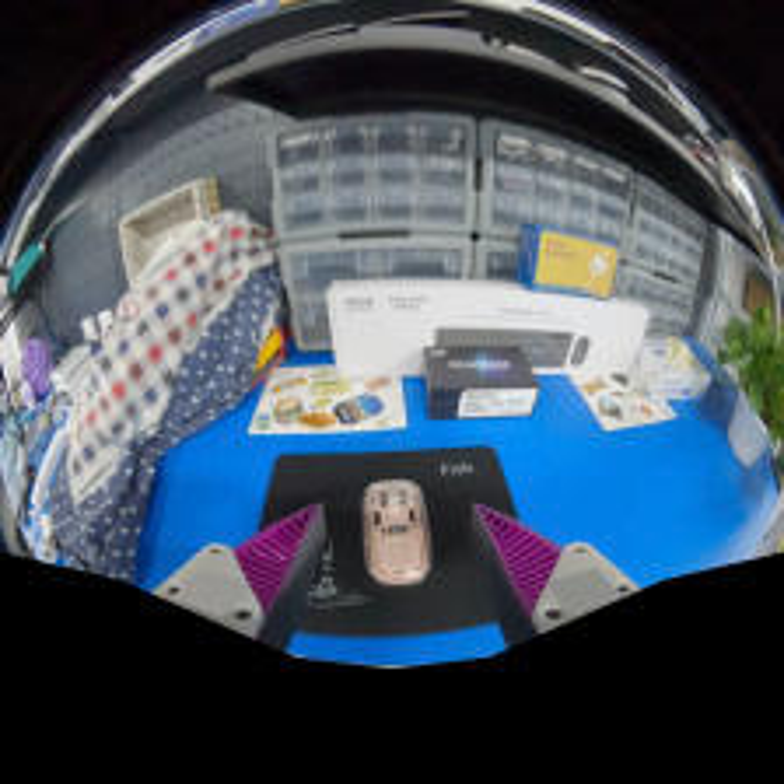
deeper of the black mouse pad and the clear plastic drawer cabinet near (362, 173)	clear plastic drawer cabinet
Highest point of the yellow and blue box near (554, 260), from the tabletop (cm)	23.1
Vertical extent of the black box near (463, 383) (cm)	5.7
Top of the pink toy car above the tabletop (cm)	2.3
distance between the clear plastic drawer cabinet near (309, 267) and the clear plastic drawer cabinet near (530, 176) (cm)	35.8
